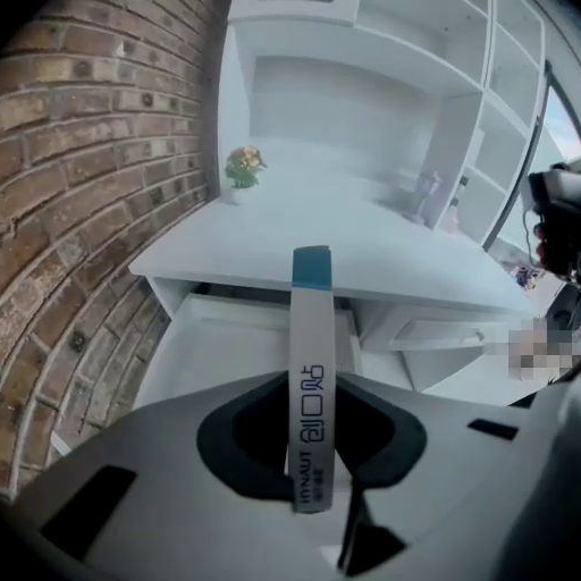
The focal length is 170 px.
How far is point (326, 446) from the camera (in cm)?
6.6
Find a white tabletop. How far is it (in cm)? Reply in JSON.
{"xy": [313, 233], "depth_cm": 30.8}
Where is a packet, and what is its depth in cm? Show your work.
Location: (311, 330)
Opposite edges: (288, 379), (335, 379)
Size in the image = 335 - 288 = 47 px
True size ~ 2.2 cm
Distance = focal length * true size / size in the image = 170 * 2.2 / 47 = 8.0 cm
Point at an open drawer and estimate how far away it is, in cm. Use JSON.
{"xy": [224, 339], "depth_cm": 33.4}
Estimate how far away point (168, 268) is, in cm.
19.6
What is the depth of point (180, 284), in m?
0.30
